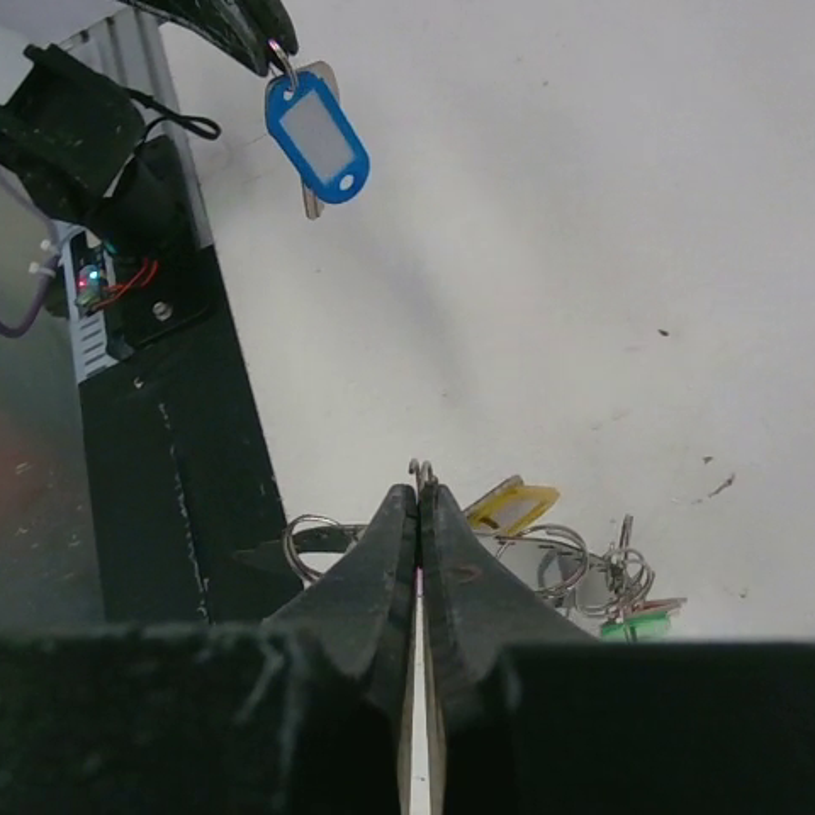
**Estimate how far from the lens the blue tag at (308, 126) is. (Unit: centimeters) Just the number.**
21.2

**What length does the blue tag at (308, 126) have in centimeters? Just the number.**
4.1

**What's the grasp width for the blue tag at (308, 126) in centimeters? Just the number.**
2.0

